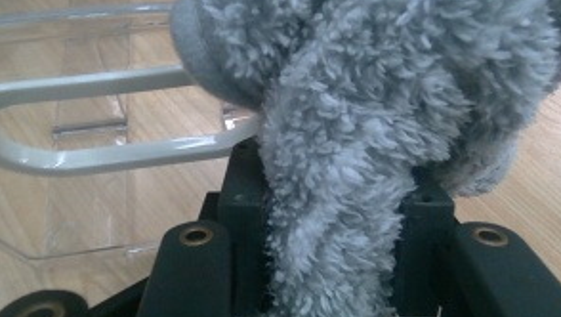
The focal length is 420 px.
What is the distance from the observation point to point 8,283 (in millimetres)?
195

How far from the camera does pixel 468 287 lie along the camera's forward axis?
0.209ft

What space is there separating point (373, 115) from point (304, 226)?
0.076ft

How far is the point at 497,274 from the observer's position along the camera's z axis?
0.203 feet

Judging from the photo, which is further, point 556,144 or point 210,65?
point 556,144

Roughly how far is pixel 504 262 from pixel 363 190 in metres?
0.024

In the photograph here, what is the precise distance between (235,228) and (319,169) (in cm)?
1.8

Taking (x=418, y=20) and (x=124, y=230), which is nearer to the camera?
(x=418, y=20)

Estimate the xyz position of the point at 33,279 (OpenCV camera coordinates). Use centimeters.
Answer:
(-11.7, 5.7, 19.7)

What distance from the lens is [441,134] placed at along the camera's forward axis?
0.075 meters

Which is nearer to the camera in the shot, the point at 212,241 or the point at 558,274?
the point at 212,241

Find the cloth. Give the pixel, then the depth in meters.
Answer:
(373, 79), 0.069 meters

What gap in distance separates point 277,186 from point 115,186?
0.171 meters

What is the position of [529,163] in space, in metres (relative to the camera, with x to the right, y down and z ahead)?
(0.149, 0.003, 0.247)

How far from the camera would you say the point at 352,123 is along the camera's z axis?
7.1 centimetres

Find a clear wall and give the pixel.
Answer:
(94,50)

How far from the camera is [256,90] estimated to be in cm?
7.6

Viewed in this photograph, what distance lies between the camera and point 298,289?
0.249 ft

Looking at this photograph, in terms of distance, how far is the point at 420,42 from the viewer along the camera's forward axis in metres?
0.066
